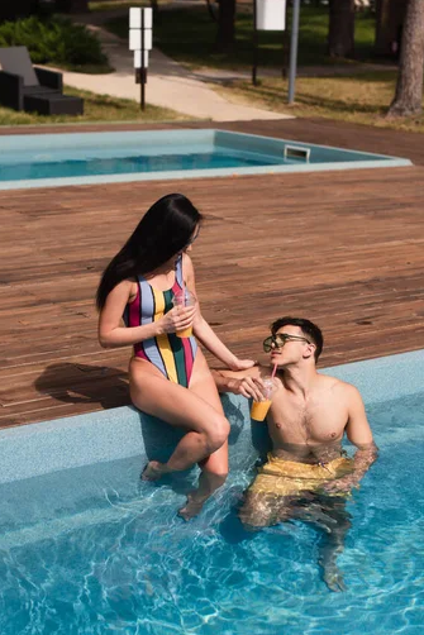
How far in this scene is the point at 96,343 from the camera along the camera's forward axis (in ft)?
22.1

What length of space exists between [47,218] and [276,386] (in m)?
5.86

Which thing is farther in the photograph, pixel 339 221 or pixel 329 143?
pixel 329 143

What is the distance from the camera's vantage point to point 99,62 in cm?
2812

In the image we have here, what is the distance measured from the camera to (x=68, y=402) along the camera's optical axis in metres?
5.74

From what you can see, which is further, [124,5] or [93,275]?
[124,5]

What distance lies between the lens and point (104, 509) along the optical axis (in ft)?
18.0

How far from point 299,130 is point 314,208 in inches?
295

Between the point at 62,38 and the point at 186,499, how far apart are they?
24.2 metres

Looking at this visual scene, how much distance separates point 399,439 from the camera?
6.44m

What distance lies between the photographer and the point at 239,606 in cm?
475

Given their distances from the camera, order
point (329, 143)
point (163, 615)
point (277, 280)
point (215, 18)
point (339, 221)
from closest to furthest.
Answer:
point (163, 615)
point (277, 280)
point (339, 221)
point (329, 143)
point (215, 18)

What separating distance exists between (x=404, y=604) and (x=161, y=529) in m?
1.21

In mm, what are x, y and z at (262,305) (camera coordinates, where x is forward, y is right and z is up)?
(7642, 350, 83)

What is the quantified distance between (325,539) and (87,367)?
6.07 feet

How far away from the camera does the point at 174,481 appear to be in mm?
5580

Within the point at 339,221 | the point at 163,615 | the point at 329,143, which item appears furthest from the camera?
the point at 329,143

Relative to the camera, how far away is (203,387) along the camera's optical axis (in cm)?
543

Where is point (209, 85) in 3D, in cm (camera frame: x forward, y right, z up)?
(2557, -6, 536)

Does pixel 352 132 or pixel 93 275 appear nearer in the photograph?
pixel 93 275

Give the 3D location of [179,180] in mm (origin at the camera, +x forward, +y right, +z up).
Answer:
(12959, -385, 1607)

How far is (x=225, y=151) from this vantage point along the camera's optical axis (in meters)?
18.1

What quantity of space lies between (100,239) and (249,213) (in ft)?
6.54
